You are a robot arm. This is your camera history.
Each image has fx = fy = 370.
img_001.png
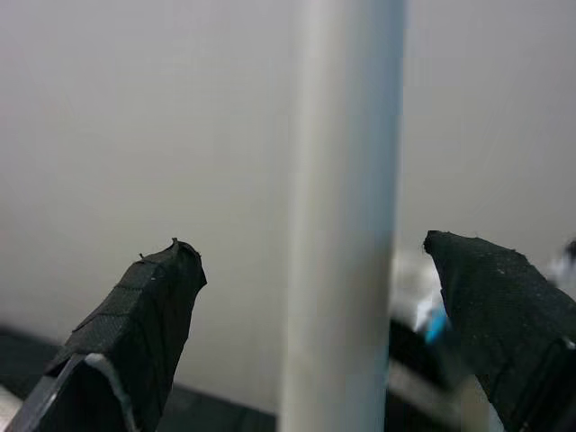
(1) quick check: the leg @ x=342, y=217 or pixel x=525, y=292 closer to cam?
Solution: pixel x=525, y=292
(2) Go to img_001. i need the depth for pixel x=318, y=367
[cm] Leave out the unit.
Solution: 9.9
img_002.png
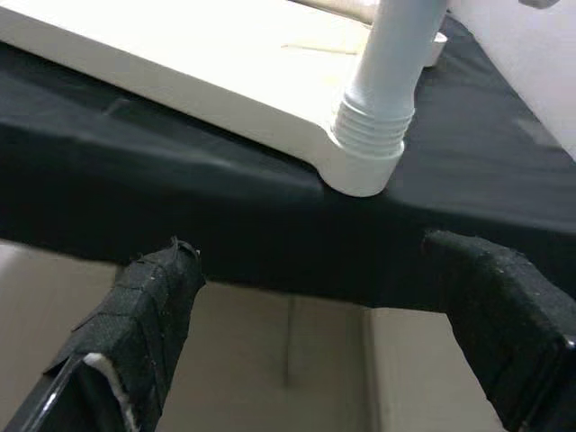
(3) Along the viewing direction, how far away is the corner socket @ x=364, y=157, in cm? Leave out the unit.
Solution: 25.8
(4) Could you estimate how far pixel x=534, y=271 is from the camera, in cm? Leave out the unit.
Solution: 7.5
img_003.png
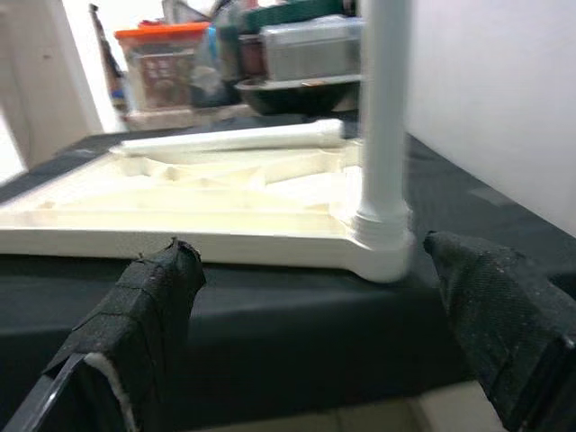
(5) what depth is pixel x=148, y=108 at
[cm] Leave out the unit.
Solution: 134.4
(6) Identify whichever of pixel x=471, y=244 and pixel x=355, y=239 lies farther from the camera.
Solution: pixel x=355, y=239
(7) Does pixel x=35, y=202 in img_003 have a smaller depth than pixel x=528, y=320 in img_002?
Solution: no
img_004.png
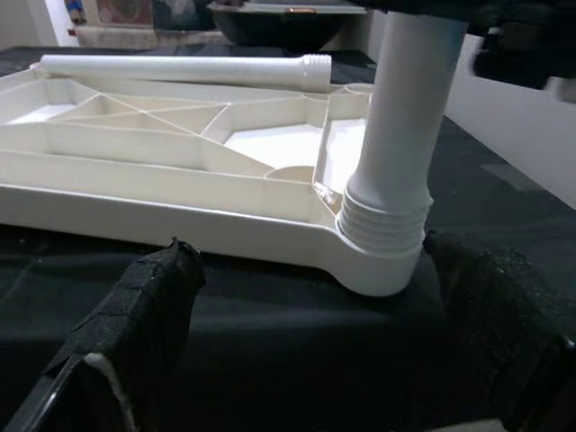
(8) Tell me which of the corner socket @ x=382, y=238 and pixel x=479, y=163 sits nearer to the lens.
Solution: corner socket @ x=382, y=238
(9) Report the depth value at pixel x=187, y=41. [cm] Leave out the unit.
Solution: 113.0
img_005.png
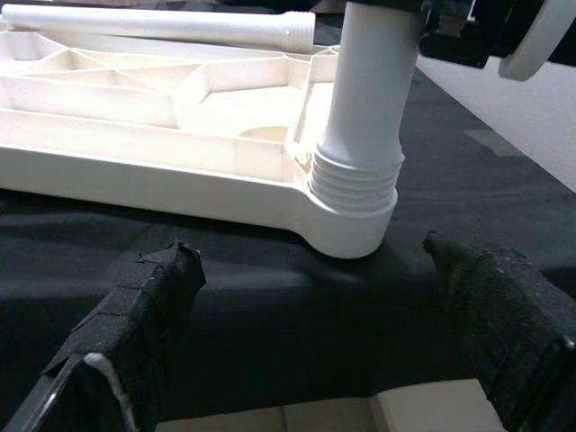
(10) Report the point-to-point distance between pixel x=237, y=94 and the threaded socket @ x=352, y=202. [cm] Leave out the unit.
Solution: 24.6
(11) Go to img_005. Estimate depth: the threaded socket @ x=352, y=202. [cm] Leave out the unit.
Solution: 19.3
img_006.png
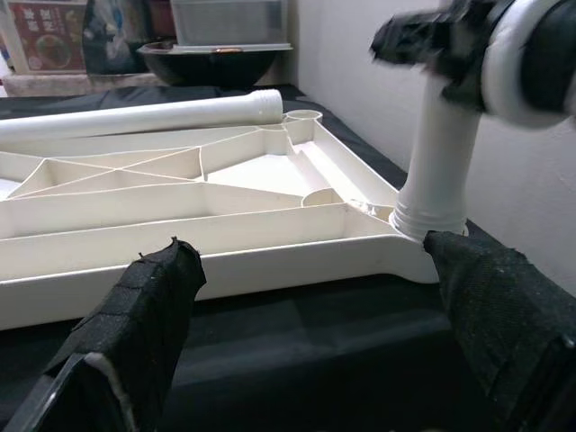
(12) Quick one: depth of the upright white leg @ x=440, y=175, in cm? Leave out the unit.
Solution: 23.8
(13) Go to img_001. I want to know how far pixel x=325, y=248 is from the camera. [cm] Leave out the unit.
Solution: 9.8
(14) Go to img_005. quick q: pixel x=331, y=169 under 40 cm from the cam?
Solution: yes
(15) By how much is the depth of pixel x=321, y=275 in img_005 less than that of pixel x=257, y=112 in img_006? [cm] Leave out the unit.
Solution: 26.3
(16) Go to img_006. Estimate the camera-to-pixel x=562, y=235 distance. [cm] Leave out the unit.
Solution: 30.1
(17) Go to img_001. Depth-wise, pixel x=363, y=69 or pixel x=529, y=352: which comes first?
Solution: pixel x=529, y=352
